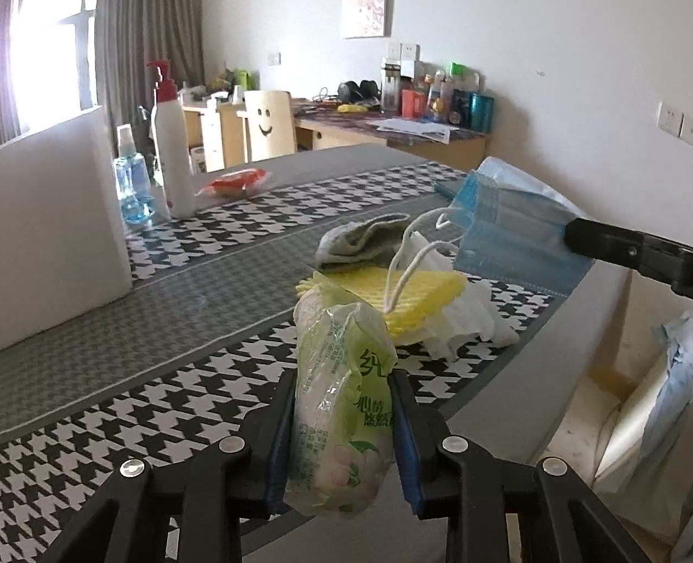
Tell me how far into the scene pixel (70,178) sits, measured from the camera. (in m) 0.174
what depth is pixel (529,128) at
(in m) 0.981
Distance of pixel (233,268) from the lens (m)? 0.290
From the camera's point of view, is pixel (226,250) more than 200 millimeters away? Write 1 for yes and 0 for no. 1
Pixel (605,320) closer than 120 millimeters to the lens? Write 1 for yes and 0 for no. 0
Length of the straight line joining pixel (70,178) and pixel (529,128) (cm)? 125.8
